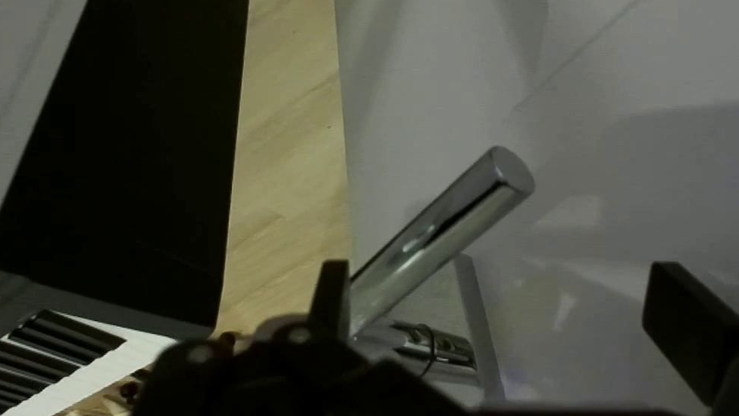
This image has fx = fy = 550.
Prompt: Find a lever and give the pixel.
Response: (x=441, y=237)

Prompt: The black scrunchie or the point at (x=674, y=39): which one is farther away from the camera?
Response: no black scrunchie in view

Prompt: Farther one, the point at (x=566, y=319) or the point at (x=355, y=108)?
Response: the point at (x=355, y=108)

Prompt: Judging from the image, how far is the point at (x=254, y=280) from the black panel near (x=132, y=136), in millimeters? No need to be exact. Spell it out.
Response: one thousand four hundred ninety millimetres

